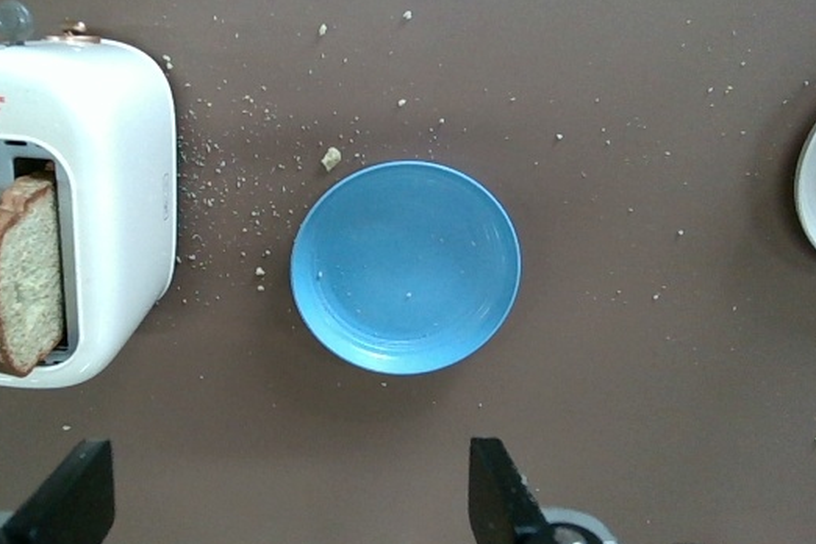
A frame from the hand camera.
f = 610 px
How far forward until the jaws are level with the blue plate @ <408, 254>? Report lengths in centimeters. Still 37.1 cm.
My fingers vs the slice @ <11, 254>: how far apart, left to right? Report lengths in centimeters. From here, 16.2 cm left.
What left-right shift would put the TCP in line with the white toaster @ <74, 102>? Report lengths in centimeters. Roughly 13.7 cm left.
What translation, sideways and vertical only, points the jaws at the blue plate @ <408, 254>? Report lengths in centimeters. Move the gripper 7.7 cm right and 0.2 cm up.
wrist view, how much up or down to line the jaws with the slice @ <11, 254>? Report lengths in centimeters. Jog 3.1 cm up.
From the wrist camera's point of view, how high or low is the white toaster @ <74, 102> relative to the gripper's aim? Report lengths in centimeters. Moving 11.4 cm up aligns it.
